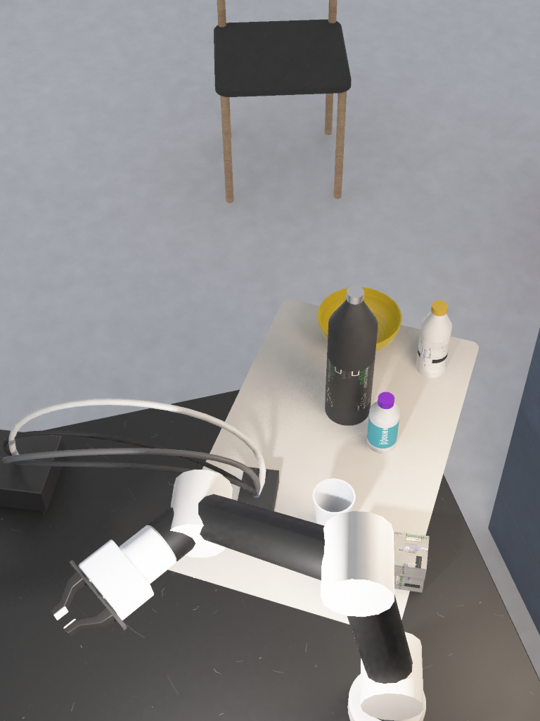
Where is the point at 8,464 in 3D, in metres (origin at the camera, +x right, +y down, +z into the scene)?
(-0.467, 0.185, 1.860)

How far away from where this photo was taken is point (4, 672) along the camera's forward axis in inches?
65.20

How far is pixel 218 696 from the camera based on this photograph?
5.335 feet

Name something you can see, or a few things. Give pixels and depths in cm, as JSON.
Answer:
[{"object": "cup", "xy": [332, 499], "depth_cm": 181.2}]

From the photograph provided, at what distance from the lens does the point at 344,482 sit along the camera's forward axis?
5.823 feet

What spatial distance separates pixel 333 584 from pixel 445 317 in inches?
33.09

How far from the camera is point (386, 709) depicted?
1.494 metres

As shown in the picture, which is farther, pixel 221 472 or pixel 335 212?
pixel 335 212

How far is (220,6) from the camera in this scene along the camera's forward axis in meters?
3.515

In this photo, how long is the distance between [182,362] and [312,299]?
481 mm

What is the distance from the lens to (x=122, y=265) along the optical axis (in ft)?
11.292

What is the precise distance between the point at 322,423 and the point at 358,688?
1.811 ft

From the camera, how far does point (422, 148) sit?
151.76 inches

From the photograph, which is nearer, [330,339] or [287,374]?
[330,339]

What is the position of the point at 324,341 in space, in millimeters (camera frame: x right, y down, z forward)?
(112, -38, 2137)

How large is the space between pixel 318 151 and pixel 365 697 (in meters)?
2.684

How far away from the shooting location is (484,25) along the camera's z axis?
443.9 cm

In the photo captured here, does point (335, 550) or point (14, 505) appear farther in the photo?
point (14, 505)
